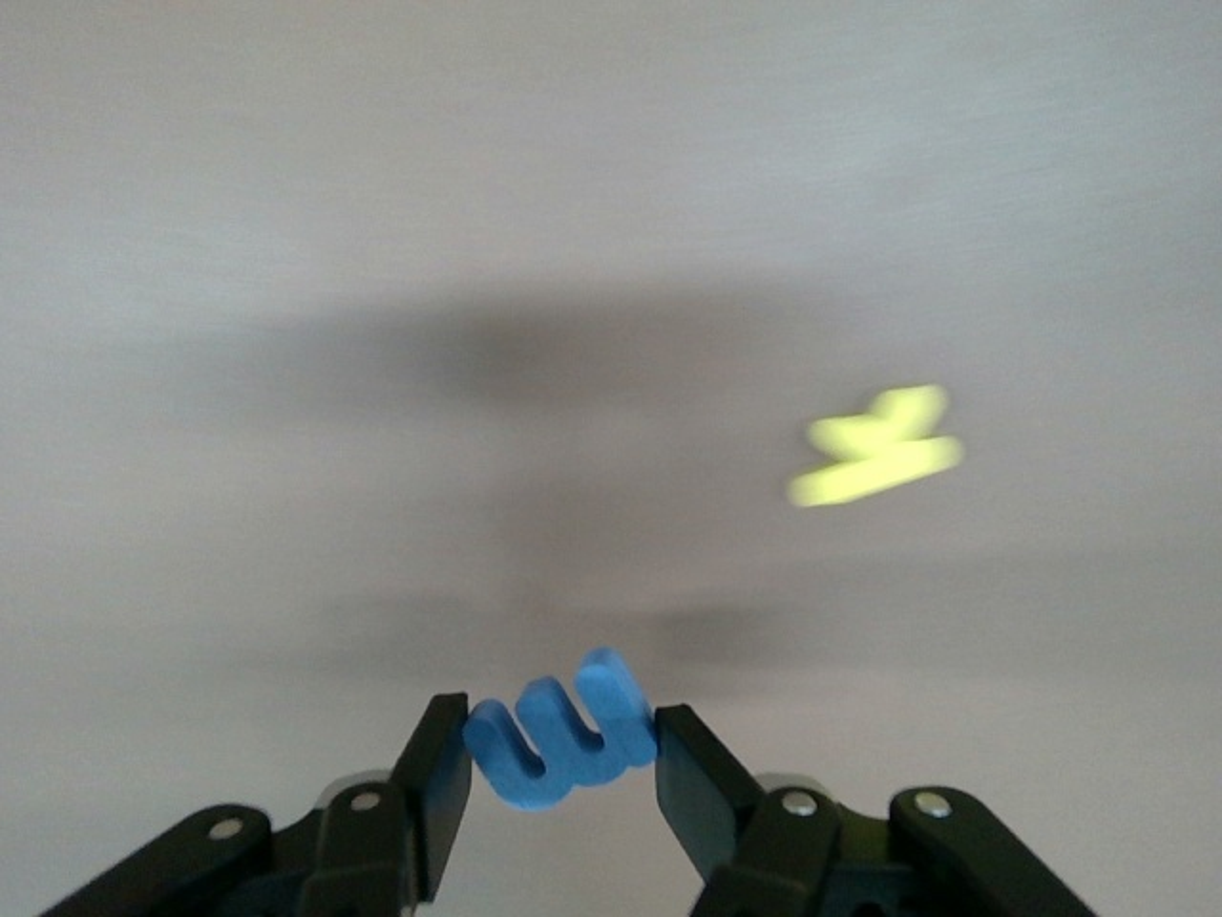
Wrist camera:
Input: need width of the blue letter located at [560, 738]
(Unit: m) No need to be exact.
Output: Roughly 0.02 m.
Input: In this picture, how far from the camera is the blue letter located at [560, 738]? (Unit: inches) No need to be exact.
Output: It's 6 in away.
